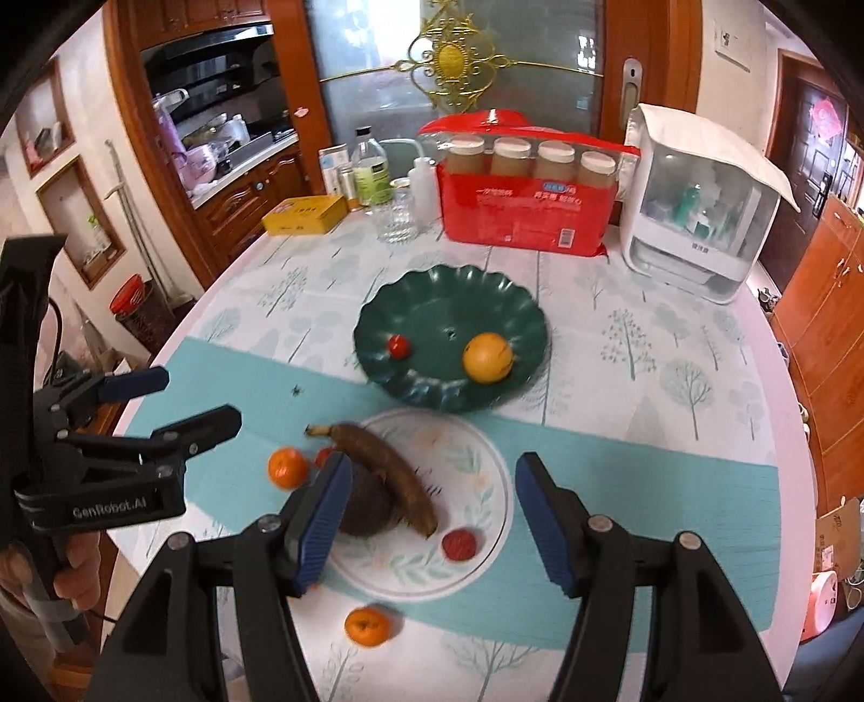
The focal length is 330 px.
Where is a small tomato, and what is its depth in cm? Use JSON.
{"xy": [398, 346], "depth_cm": 39.2}
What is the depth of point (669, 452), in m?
0.30
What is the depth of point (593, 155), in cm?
37.0
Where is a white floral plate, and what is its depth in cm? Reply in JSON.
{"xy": [476, 465], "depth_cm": 32.5}
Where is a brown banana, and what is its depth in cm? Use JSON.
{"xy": [389, 467], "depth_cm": 29.6}
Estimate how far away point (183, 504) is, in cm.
8.9
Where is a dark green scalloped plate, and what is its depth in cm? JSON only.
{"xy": [432, 289], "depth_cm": 46.7}
